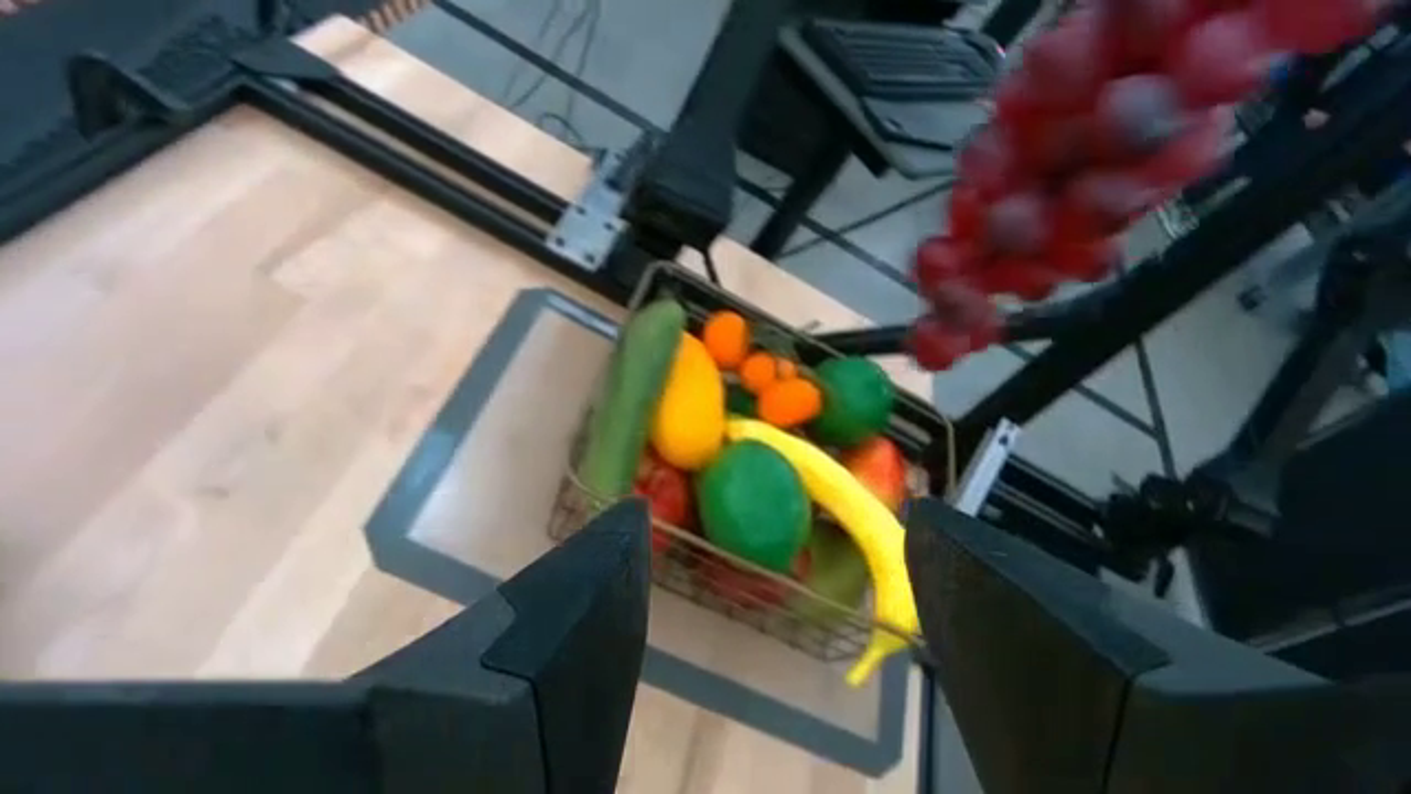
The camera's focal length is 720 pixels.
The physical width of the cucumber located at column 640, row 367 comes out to 4 cm.
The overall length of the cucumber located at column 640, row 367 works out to 14 cm.
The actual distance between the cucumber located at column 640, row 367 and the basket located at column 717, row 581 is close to 16 cm.
